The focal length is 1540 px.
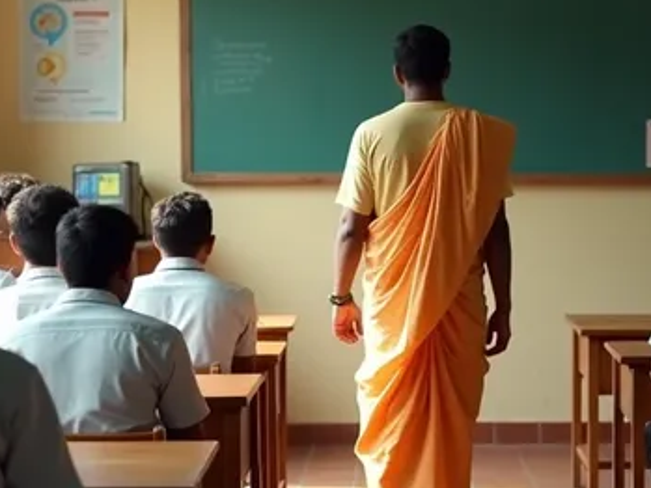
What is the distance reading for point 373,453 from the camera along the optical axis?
480 cm

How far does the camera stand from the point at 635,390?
4.50m

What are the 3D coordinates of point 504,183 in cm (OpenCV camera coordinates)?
(55, -19, 470)

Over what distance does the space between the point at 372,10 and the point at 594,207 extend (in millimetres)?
1322

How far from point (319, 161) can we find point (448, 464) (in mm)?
2374

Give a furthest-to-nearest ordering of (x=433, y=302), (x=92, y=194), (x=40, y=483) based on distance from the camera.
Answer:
(x=92, y=194)
(x=433, y=302)
(x=40, y=483)

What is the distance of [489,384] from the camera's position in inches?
273

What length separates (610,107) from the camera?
6.75 metres

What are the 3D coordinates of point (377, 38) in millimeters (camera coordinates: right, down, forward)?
(230, -907, 6775)

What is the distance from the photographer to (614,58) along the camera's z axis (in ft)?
22.1

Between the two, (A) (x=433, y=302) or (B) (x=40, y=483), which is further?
(A) (x=433, y=302)

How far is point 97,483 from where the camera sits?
2.59m

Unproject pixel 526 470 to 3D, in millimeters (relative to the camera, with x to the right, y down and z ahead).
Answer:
(838, 943, 6369)

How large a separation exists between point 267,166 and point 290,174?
105mm

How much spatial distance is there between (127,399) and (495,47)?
3.88 meters

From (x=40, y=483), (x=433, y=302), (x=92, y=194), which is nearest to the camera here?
(x=40, y=483)

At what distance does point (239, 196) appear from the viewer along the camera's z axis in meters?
6.89

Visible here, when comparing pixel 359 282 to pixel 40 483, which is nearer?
pixel 40 483

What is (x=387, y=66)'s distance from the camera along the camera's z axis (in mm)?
6812

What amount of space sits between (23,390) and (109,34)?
191 inches

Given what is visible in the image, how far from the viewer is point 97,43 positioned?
22.6 ft

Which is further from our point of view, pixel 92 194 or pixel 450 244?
pixel 92 194

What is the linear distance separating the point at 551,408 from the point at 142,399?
396cm
